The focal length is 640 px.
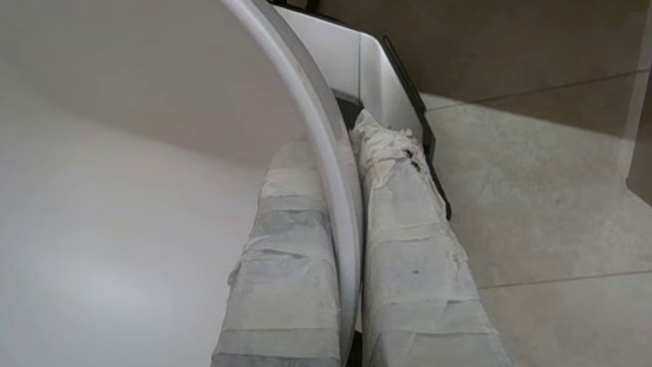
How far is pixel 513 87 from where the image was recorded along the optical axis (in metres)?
1.14

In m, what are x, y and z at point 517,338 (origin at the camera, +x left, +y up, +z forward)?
(-0.352, -0.289, 1.205)

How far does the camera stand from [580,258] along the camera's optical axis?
45.56 inches

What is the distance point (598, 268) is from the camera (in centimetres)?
115.2

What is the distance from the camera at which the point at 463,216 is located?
119.8 cm

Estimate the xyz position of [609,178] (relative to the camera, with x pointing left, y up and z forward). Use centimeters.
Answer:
(-48.5, 0.9, 112.3)

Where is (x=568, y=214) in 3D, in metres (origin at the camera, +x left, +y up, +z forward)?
(-0.424, -0.056, 1.150)

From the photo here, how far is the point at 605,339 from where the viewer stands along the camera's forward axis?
1168 mm

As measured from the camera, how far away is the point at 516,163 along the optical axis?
115.6cm

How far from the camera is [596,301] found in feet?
3.81

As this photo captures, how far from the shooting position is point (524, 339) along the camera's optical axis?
1.20 metres

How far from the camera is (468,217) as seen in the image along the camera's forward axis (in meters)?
1.19
